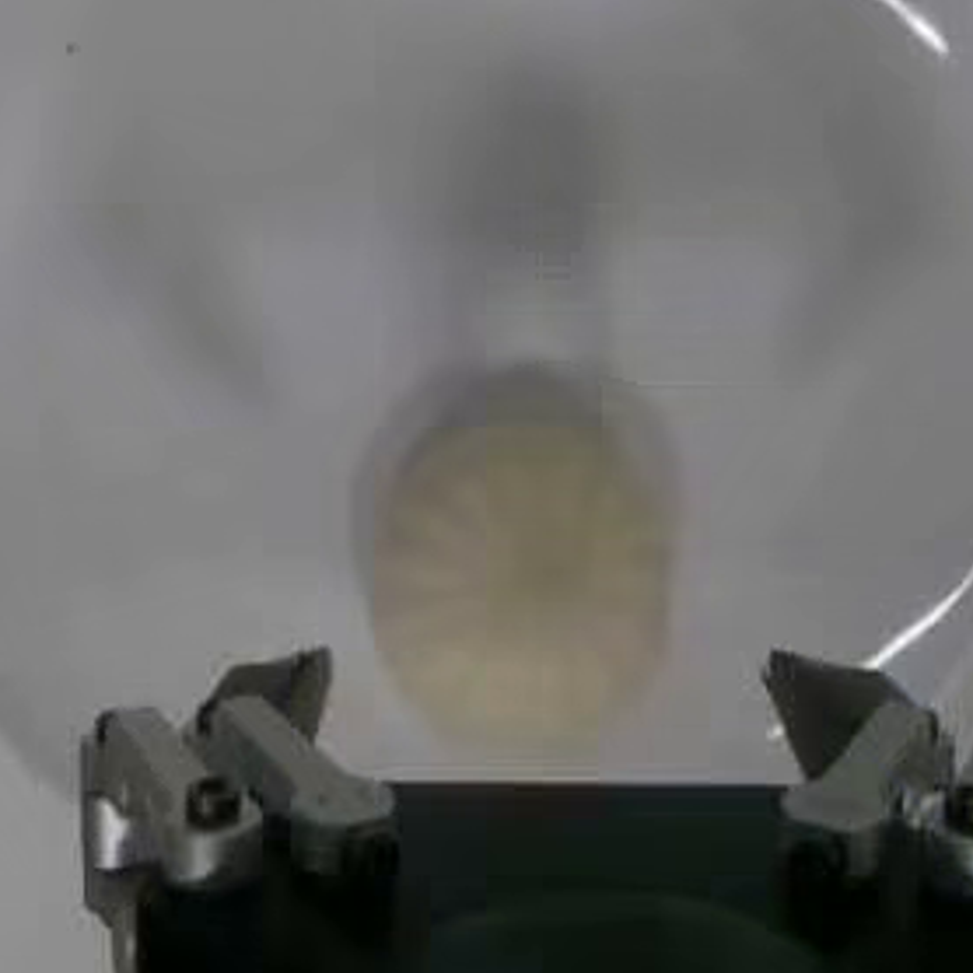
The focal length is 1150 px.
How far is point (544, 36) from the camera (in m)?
0.301
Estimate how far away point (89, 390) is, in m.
0.287
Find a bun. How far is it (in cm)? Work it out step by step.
Pixel: (516, 558)
Edges: (519, 418), (519, 747)
Size in the image = 747 − 418 = 329 px
Physical size ≈ 8.7 cm
Depth = focal length × physical size ÷ size in the image = 1150 × 8.7 ÷ 329 = 30.4 cm
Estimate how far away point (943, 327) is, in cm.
31.4
